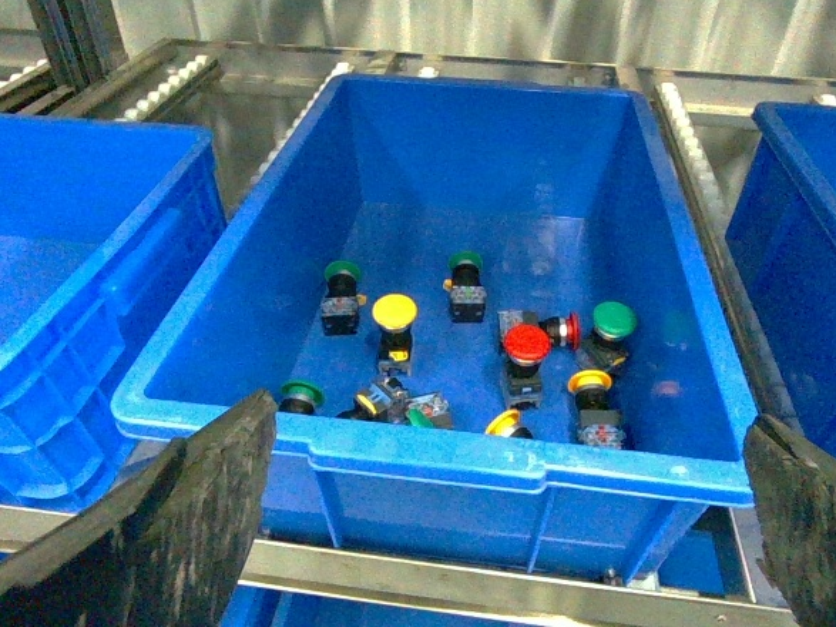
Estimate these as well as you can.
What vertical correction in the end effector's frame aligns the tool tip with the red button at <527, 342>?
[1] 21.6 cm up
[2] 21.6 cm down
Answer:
[2] 21.6 cm down
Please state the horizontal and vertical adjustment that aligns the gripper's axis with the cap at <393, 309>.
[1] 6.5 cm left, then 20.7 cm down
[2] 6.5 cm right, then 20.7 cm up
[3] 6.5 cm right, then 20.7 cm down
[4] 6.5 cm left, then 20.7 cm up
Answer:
[1] 6.5 cm left, then 20.7 cm down
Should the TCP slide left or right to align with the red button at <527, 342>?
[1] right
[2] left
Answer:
[1] right
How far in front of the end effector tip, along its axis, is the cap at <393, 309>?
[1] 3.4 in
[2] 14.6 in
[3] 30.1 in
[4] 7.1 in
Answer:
[2] 14.6 in
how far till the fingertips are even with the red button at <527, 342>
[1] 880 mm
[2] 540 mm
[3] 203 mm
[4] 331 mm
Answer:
[4] 331 mm
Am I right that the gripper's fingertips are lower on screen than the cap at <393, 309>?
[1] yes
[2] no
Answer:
[1] yes
